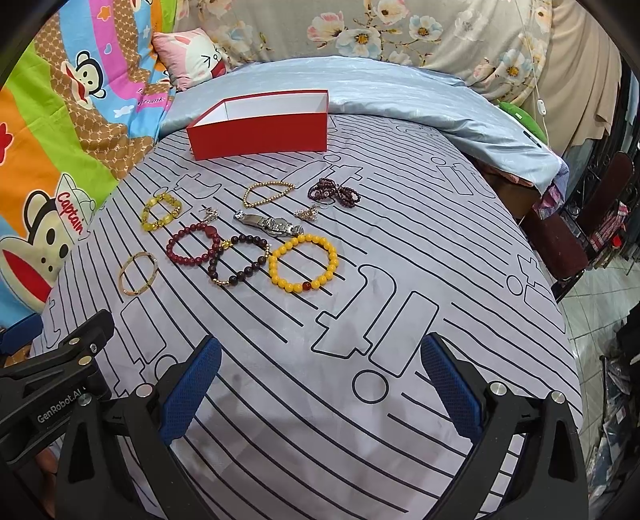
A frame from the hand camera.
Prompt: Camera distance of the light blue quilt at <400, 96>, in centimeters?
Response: 52.6 cm

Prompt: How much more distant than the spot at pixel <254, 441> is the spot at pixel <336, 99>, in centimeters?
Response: 32.1 cm

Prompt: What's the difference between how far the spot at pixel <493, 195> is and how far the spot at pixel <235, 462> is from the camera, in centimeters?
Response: 17.7 cm

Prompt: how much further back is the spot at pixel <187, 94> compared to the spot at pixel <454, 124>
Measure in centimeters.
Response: 18.3 cm

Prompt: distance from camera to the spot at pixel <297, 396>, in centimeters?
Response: 15.4 cm

